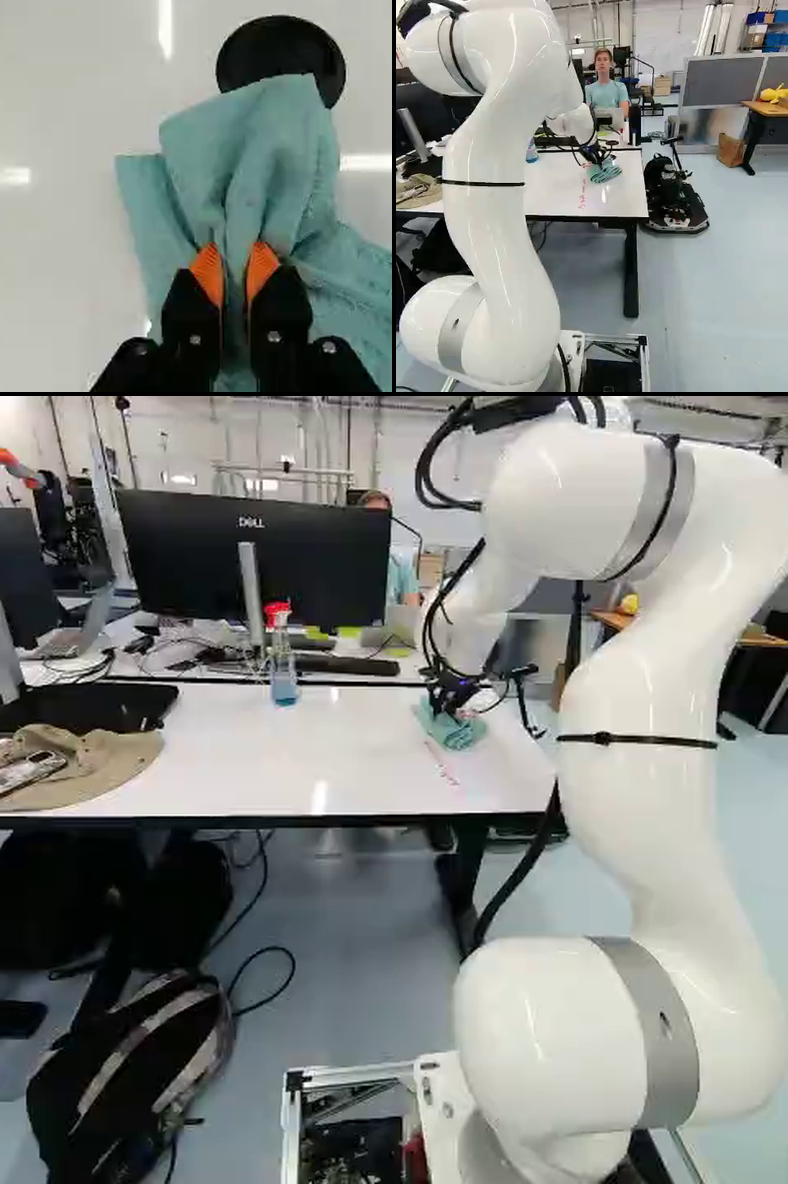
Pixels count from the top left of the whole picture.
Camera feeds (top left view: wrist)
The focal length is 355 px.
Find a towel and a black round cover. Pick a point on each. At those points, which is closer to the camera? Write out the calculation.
Towel: at (269, 160), depth ≈ 15.6 cm
Black round cover: at (281, 58), depth ≈ 25.0 cm
Comparison: 15.6 < 25.0
Closer: towel
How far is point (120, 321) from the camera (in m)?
0.207
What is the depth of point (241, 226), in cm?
15.0
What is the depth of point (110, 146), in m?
0.237
